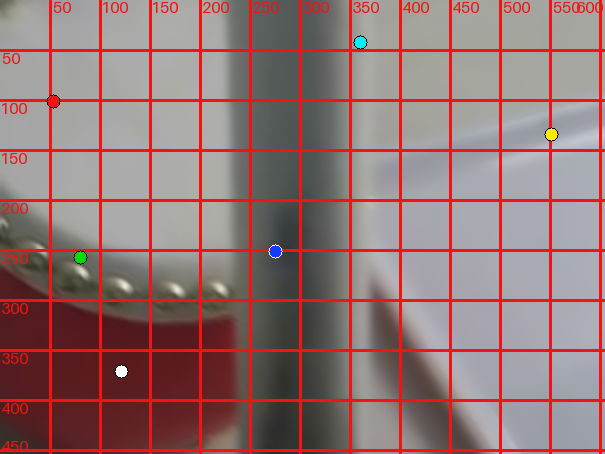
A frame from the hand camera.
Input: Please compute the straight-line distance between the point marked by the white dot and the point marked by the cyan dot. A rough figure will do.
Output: about 21 cm
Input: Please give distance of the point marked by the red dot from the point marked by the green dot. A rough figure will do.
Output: about 5 cm
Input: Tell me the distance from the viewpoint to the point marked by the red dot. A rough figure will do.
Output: about 29 cm
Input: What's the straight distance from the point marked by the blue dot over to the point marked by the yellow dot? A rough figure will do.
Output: about 41 cm
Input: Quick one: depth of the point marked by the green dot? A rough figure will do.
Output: about 26 cm
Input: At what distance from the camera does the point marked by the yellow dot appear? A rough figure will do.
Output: about 49 cm
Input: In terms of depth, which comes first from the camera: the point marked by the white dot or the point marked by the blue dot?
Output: the point marked by the blue dot
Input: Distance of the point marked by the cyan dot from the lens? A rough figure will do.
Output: about 9 cm
